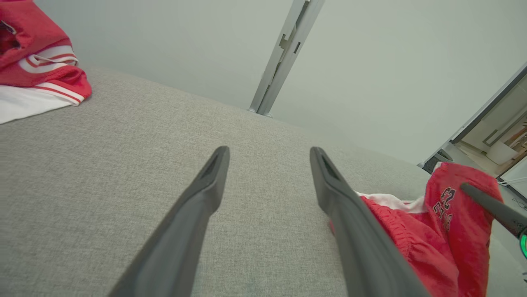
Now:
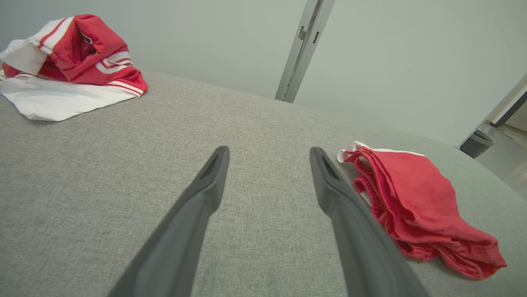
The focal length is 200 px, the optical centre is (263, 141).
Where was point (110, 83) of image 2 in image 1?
[39, 85]
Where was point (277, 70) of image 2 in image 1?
[255, 77]
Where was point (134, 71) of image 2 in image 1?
[75, 72]
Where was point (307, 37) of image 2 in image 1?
[288, 46]
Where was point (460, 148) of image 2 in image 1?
[423, 167]
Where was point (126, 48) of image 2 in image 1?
[67, 42]
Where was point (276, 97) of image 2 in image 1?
[250, 108]
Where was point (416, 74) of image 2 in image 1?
[390, 94]
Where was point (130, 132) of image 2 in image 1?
[53, 156]
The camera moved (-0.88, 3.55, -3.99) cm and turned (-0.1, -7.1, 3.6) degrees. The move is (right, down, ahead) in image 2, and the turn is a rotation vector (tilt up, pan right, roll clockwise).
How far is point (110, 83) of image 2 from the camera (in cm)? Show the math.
Same point in image 1: (39, 85)
Lens distortion: too large to triangulate
Depth ~ 28.5 cm
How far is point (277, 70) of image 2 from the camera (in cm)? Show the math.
Same point in image 1: (255, 77)
Lens distortion: small
Without the rotation = (255, 77) rotated by (0.1, 7.1, -3.6) degrees = (276, 76)
Shift in y = 76 - 70 = 6 px, too small to triangulate
Depth ~ 69.4 cm
